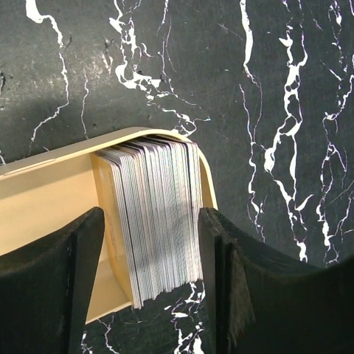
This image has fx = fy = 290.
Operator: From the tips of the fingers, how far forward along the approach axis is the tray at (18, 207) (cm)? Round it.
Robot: 2 cm
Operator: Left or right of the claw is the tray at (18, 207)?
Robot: left
